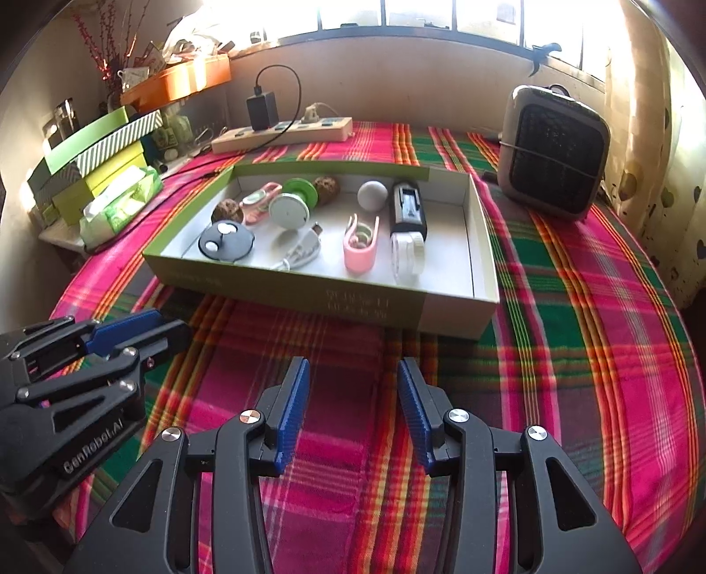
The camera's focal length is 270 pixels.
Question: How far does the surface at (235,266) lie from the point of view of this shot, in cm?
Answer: 14.0 cm

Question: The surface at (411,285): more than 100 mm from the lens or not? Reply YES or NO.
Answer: YES

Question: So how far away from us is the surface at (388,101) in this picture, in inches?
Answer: 17.5 in

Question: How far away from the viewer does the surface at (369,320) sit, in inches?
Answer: 5.8 in

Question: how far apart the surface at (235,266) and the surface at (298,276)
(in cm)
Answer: 3.8 cm

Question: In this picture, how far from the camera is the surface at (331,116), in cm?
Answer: 45.1 cm

